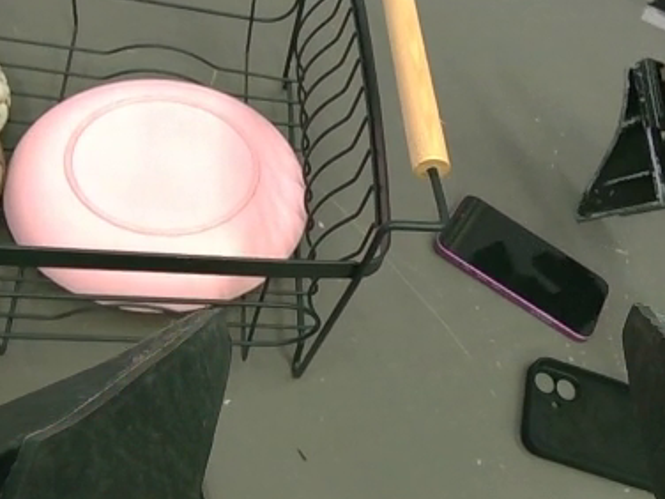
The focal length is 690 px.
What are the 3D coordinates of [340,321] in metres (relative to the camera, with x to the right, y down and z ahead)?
(0.007, 0.051, 0.495)

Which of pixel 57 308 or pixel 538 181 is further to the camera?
pixel 538 181

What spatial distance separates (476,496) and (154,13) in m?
0.488

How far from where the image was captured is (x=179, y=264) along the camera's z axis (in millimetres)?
318

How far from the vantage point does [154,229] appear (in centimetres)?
44.6

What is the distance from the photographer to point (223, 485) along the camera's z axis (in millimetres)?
415

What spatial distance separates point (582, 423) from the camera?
48.2 cm

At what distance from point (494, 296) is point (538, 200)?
0.125m

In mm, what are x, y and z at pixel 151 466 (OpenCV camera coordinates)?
(-28, 34, 113)

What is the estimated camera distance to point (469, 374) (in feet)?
1.612

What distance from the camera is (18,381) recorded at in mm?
426

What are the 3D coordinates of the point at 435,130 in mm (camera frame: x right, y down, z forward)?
(52, -59, 339)

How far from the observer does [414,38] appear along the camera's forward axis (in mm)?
377

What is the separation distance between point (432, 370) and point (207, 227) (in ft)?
0.600

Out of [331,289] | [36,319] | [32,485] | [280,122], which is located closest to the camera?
[32,485]

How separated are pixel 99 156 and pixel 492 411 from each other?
1.036ft

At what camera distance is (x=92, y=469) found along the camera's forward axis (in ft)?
0.311

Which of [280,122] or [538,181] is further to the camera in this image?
[538,181]

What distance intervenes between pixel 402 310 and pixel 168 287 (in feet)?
0.556

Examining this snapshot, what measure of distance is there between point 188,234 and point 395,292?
0.525 ft

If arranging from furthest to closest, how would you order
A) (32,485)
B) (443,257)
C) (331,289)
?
(443,257) → (331,289) → (32,485)

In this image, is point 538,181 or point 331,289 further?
point 538,181

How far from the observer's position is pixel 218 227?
17.95 inches
